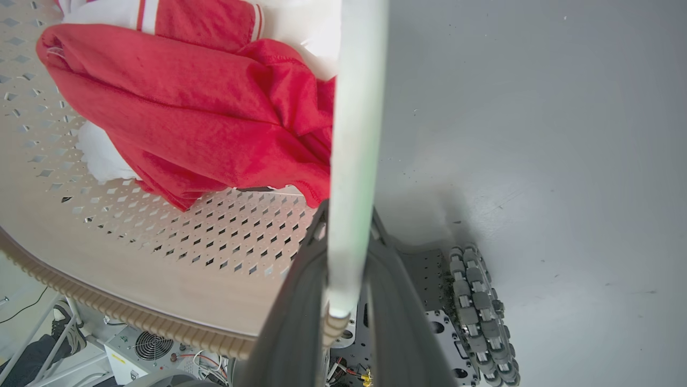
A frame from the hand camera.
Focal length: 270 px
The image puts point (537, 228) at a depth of 28 cm.
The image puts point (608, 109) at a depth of 22 cm.
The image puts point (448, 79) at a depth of 25 cm.
